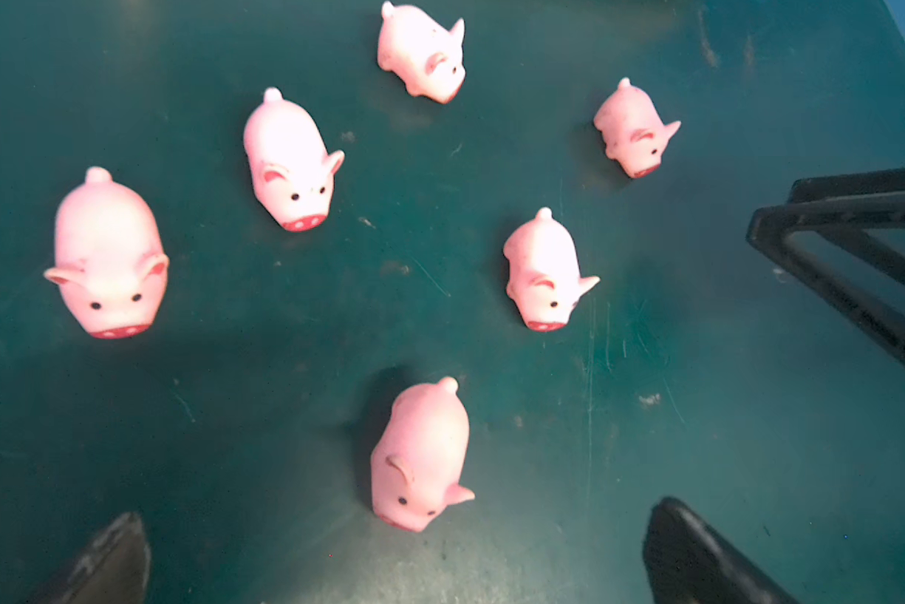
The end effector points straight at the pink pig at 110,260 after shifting 86mm to the left and 14mm up.
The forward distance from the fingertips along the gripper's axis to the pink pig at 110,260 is 74mm.
